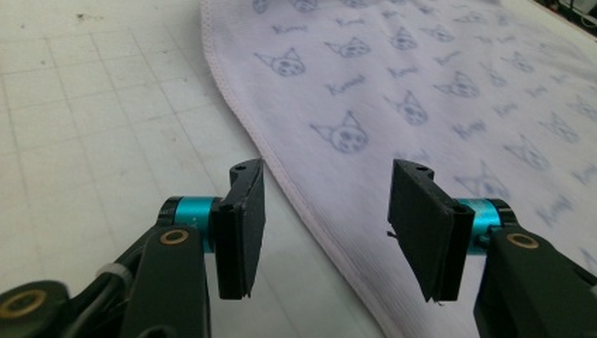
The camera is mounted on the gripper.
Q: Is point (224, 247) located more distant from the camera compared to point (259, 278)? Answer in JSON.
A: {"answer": false}
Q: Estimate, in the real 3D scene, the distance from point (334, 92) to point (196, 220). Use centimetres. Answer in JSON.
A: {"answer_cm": 12.2}
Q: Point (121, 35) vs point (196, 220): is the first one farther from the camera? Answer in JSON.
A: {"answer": true}
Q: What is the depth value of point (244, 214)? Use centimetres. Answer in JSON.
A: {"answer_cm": 7.1}
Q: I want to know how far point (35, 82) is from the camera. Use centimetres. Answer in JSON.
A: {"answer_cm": 13.6}
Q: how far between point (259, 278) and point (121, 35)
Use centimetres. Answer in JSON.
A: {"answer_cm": 15.3}
